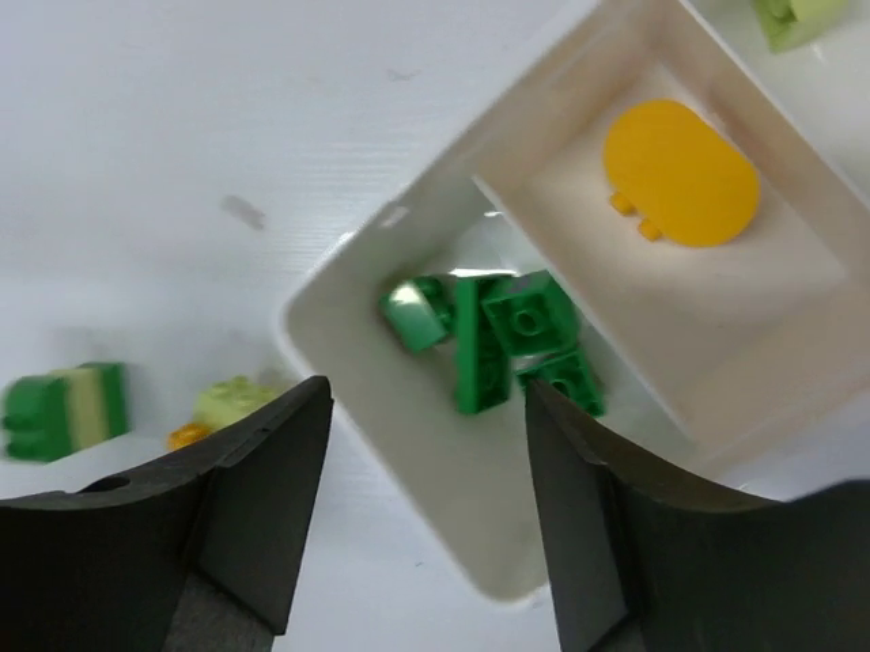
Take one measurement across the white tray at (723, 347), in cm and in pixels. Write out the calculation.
Physical size: about 13.3 cm
Edges: (454, 147), (732, 465)
Size in the image = sqrt((732 - 454)^2 + (465 - 147)^2) = 422 px
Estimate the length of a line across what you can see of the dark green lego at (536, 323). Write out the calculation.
Physical size: about 3.7 cm
Edges: (513, 277), (550, 352)
Size in the image = sqrt((550 - 513)^2 + (352 - 277)^2) = 84 px
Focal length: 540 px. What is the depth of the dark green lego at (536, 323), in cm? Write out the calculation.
Depth = focal length * physical size / size in the image = 540 * 3.7 / 84 = 23.8 cm
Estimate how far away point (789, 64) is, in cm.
21.5
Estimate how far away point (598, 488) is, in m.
0.076
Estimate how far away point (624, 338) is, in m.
0.245
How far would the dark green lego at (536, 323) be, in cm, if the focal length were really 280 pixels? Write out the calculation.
Depth = focal length * physical size / size in the image = 280 * 3.7 / 84 = 12.3 cm
